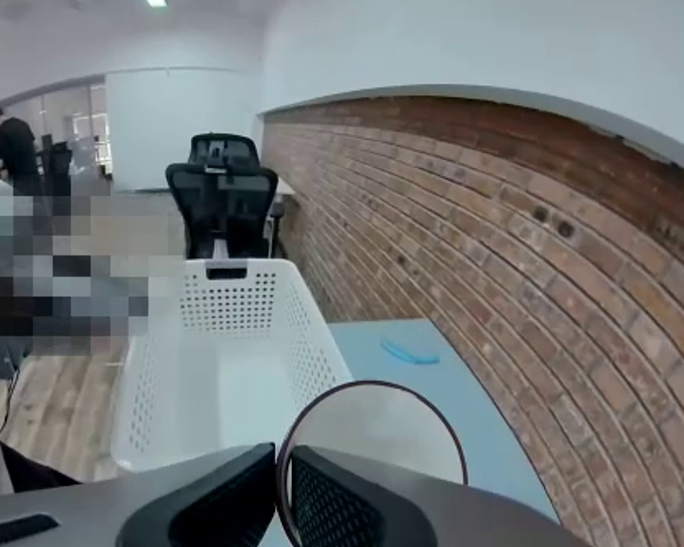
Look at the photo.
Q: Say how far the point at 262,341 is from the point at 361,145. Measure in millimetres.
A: roughly 1121 mm
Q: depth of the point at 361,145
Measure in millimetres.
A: Looks like 1259 mm.
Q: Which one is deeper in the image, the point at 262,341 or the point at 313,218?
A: Farther: the point at 313,218
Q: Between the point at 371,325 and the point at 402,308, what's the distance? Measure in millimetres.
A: That's roughly 289 mm.
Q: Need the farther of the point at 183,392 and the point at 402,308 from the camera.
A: I think the point at 402,308.
